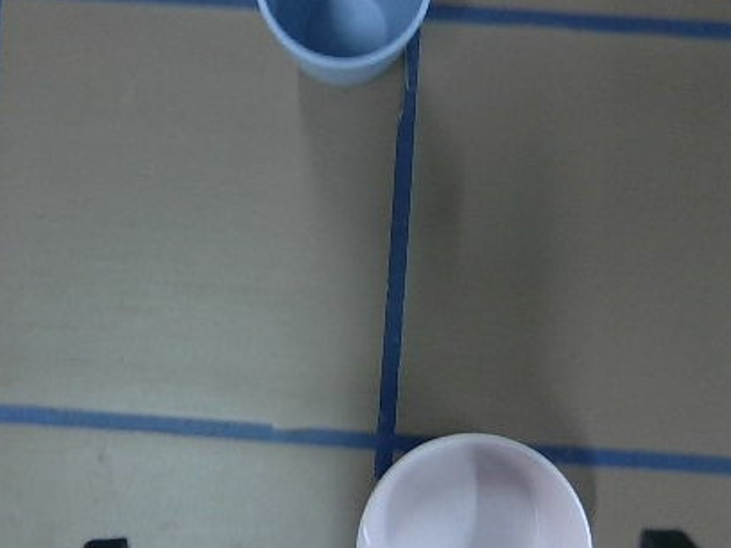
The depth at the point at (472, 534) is 469 millimetres.
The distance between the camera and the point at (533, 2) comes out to 461 millimetres.
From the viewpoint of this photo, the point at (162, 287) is 461 millimetres away.
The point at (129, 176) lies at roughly 458 millimetres from the camera.
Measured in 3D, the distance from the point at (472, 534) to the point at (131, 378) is 209 millimetres.
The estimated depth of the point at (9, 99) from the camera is 454 millimetres.
